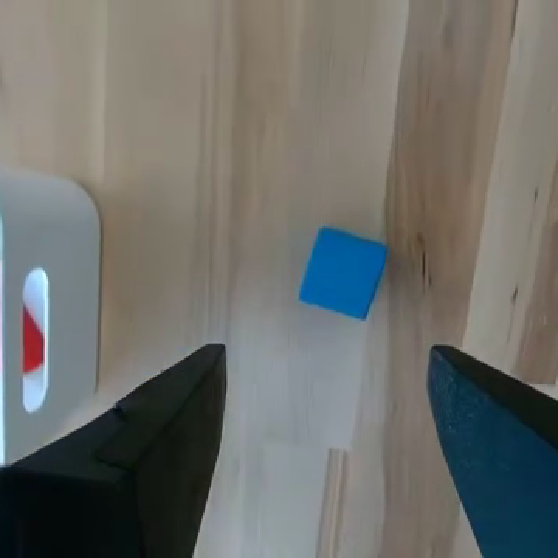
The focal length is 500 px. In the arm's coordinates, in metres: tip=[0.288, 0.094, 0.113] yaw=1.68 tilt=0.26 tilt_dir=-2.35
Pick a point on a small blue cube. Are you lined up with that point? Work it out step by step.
Small blue cube: pixel (346, 262)
Going straight down, the gripper lands at: (355, 294)
Error right in the image ≈ -0.005 m
Error up in the image ≈ 0.014 m
Image right, in the arm's axes = (cos(yaw), sin(yaw)) = (cos(1.68), sin(1.68)) = (-0.109, 0.994)
Image up, in the arm's axes = (-sin(yaw), cos(yaw)) = (-0.994, -0.109)
Move = error right × image right + error up × image up = -0.005 × (-0.109, 0.994) + 0.014 × (-0.994, -0.109) = (-0.013, -0.006) m
Goal = tip + move = (0.288, 0.094) + (-0.013, -0.006) = (0.275, 0.088) m
Length of the move = √((-0.013)² + (-0.006)²) = 0.014 m
Lined up (within 0.02 m)? 0.014 < 0.02, so yes
